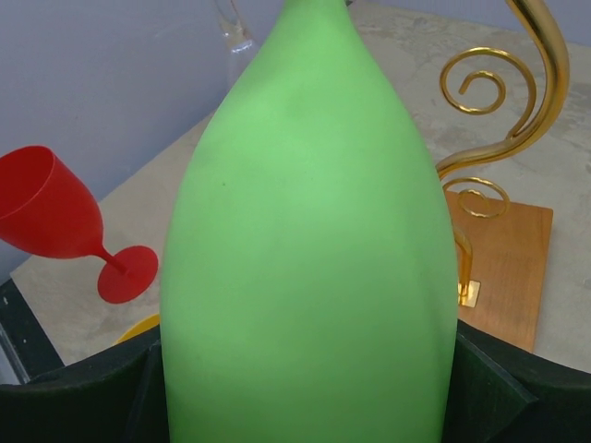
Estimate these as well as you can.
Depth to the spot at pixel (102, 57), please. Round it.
About 51 cm.
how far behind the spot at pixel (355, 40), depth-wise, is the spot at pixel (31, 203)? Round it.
About 23 cm.
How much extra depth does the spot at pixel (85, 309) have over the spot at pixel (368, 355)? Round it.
About 39 cm.
